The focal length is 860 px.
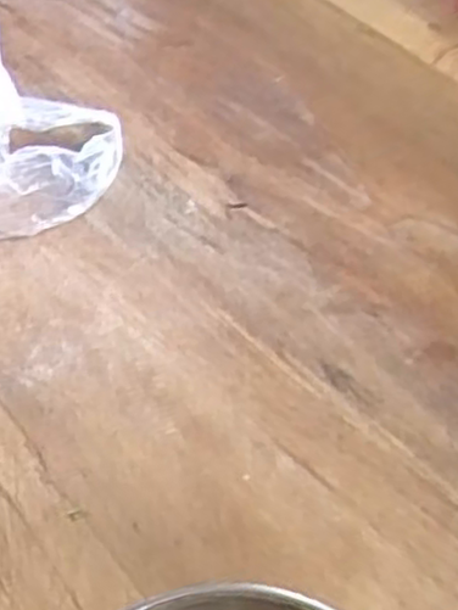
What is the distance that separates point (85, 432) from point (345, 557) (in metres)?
0.152

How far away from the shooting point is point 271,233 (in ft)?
1.783

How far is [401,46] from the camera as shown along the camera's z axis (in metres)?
0.641

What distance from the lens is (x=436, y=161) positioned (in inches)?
23.00

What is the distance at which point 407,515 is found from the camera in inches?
18.35

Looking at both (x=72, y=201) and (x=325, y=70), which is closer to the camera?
(x=72, y=201)

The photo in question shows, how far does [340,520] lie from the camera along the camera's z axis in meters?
0.463

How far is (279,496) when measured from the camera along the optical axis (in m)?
0.466

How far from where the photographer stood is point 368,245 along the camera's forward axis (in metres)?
0.547

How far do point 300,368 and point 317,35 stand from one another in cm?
26.9

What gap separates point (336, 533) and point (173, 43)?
0.360 metres

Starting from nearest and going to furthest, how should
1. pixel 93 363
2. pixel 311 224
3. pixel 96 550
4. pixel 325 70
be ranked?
pixel 96 550 → pixel 93 363 → pixel 311 224 → pixel 325 70

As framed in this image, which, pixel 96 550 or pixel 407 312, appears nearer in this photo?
pixel 96 550

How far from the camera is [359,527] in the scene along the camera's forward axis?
46.2 cm

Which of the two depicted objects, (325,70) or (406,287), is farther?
(325,70)

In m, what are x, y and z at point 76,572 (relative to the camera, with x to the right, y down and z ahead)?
(-0.078, 0.136, 0.437)

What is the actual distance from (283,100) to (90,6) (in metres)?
0.165

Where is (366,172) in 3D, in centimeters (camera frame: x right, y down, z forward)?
(9.2, -8.9, 57.7)

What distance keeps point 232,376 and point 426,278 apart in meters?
0.142

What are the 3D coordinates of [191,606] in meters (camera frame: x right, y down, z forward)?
(-0.016, 0.127, 0.368)

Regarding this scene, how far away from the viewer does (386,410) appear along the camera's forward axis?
0.494 metres

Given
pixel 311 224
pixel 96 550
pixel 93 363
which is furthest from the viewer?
pixel 311 224

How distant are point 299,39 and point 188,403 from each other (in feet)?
0.969
